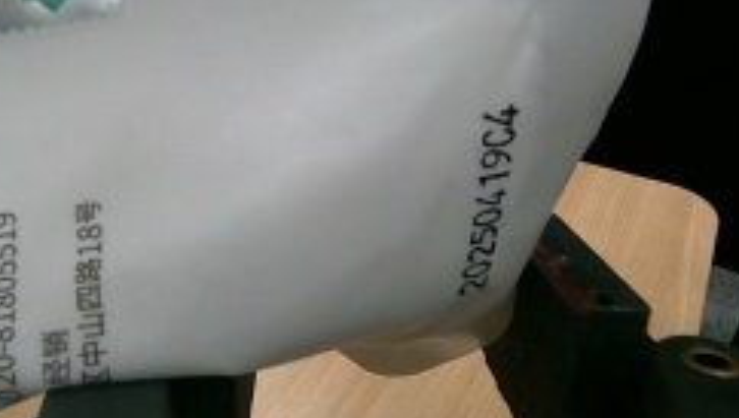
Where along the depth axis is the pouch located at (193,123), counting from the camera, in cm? About 5.6 centimeters from the camera.
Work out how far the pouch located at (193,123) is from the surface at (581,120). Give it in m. About 0.037 meters, straight-line.
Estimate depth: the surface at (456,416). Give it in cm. I'd estimate 22.6 centimeters.
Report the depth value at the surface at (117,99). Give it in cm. Depth: 5.6 centimeters.
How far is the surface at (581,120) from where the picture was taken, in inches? 2.6 inches, roughly.
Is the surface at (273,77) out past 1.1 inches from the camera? yes
